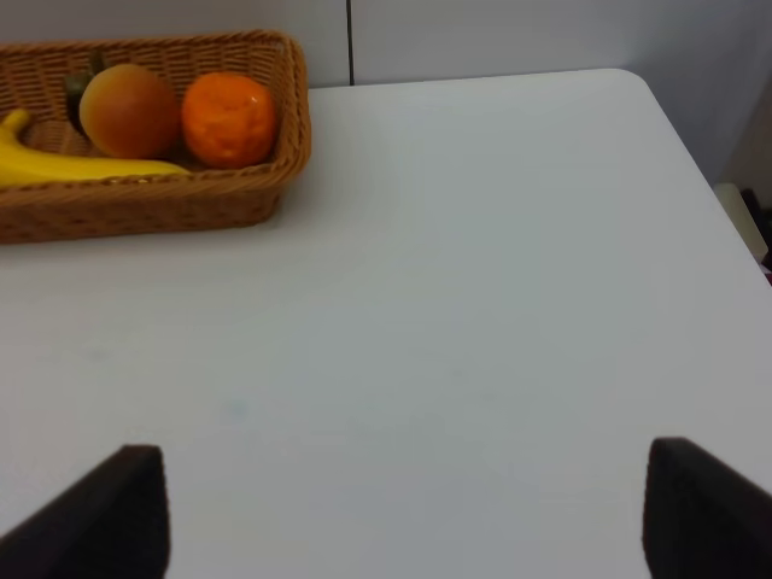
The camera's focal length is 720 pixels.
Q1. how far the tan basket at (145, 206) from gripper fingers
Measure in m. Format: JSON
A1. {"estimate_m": 0.396}

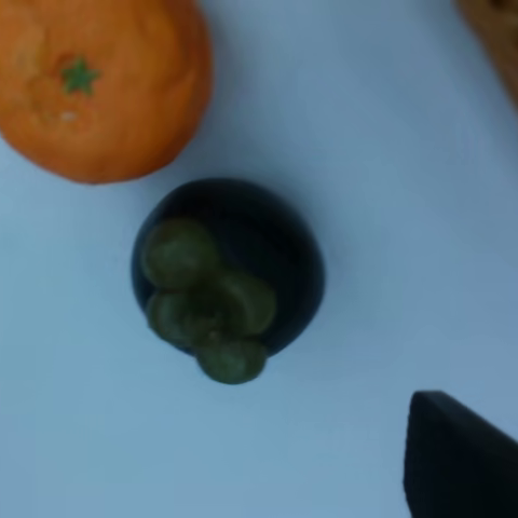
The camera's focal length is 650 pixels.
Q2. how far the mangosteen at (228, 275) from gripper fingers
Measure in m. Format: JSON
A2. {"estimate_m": 0.074}

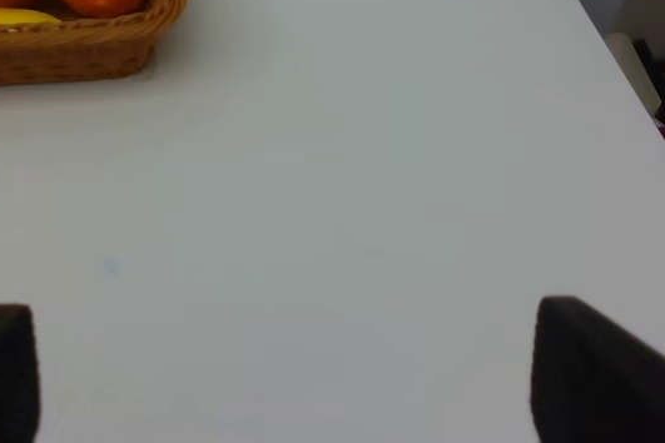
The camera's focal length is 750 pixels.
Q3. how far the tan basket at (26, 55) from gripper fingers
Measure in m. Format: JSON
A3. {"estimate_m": 0.394}

